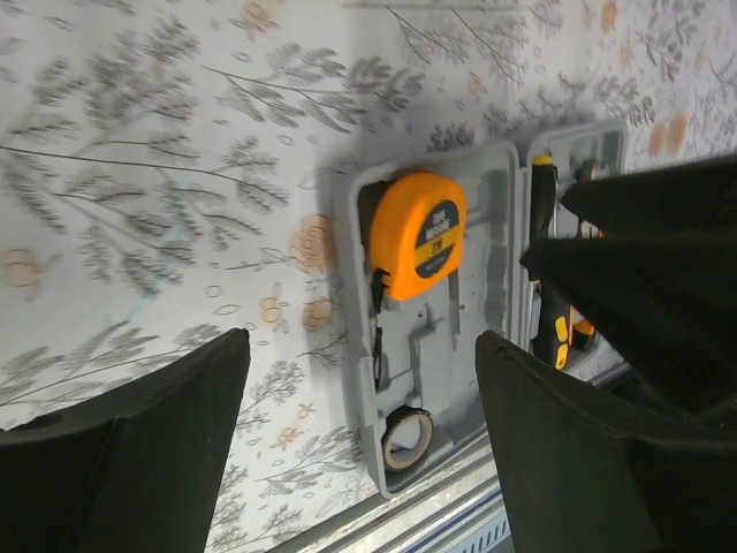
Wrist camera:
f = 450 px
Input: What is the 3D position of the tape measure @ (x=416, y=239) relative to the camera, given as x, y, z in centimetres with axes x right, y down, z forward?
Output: (2.1, -2.0, 20.7)
